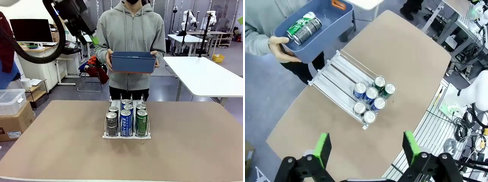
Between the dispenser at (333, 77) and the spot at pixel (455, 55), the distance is 1796 mm.
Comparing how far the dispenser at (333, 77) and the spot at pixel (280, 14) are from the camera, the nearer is the spot at pixel (280, 14).
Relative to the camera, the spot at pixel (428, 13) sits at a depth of 2160 mm.
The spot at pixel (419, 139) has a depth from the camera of 811 mm.
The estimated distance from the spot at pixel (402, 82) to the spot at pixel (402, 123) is 227 mm.
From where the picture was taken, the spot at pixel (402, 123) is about 690 mm away.
